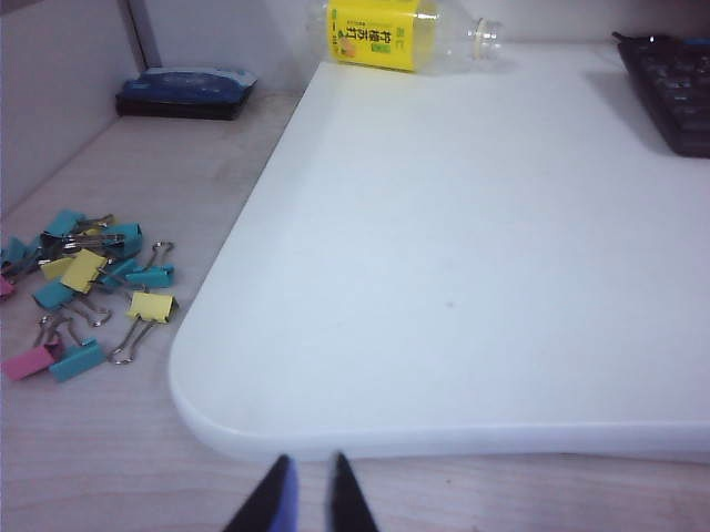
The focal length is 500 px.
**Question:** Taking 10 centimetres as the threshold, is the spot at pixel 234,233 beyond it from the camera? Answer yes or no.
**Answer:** yes

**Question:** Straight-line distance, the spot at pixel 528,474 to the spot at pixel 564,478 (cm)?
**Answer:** Straight line: 1.3 centimetres.

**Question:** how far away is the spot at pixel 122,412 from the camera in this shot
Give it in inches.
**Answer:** Roughly 8.8 inches from the viewpoint.

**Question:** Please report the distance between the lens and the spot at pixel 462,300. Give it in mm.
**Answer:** It's about 226 millimetres away.

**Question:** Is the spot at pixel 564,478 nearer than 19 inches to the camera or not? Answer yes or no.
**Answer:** yes

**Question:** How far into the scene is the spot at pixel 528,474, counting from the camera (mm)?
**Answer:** The depth is 191 millimetres.

